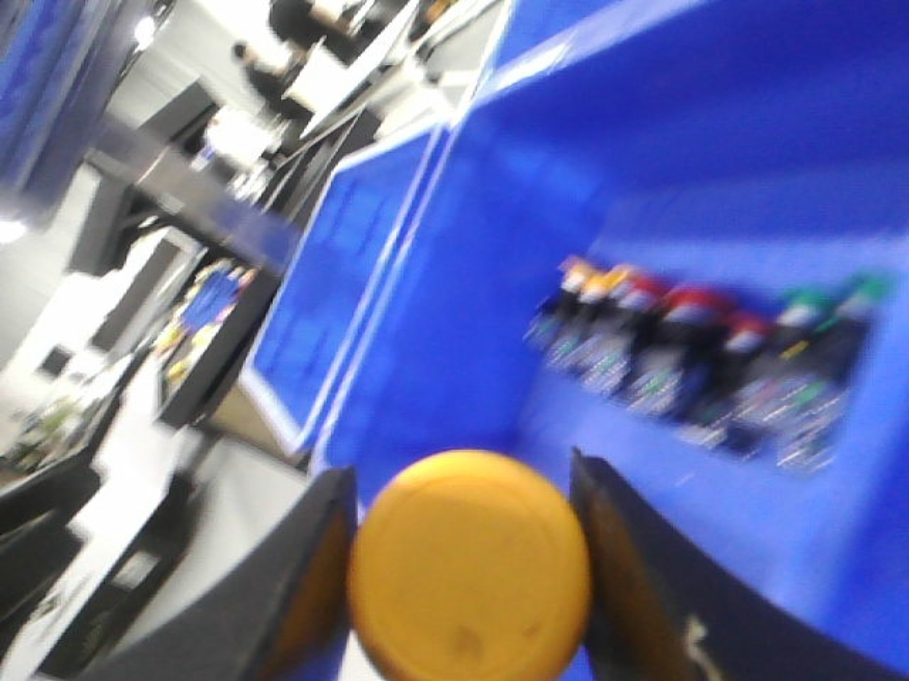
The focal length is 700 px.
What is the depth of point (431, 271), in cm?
56.8
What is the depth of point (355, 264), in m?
1.032
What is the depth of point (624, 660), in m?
0.087
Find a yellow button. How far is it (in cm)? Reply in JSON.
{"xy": [469, 585], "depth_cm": 10.3}
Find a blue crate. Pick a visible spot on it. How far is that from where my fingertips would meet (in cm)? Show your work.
Where the fingertips would meet: pixel (468, 515), depth ≈ 11.7 cm
Blue crate: pixel (333, 280), depth ≈ 102.1 cm
Forward = object depth - fingertip depth = 102.1 - 11.7 = 90.4 cm
Right of the fingertips ≈ -17.4 cm
Down from the fingertips ≈ -9.6 cm
Total distance = √(forward² + right² + down²) = √(90.4² + (-17.4)² + (-9.6)²) = 92.6 cm
